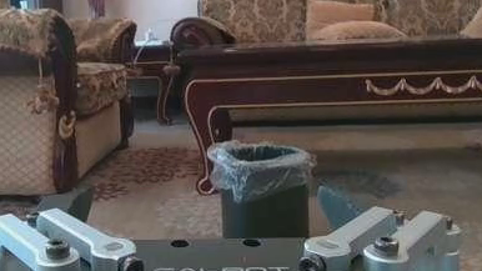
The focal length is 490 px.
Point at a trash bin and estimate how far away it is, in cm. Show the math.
Pixel: (261, 180)
Edges: (220, 189), (309, 189)
Apparent span = 309 − 220 = 89 px
Actual span ≈ 21.2 cm
Distance from the camera = focal length × actual span / apparent span = 490 × 21.2 / 89 = 116.7 cm
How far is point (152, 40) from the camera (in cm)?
309.6
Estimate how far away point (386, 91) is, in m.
1.635
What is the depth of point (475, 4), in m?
3.222
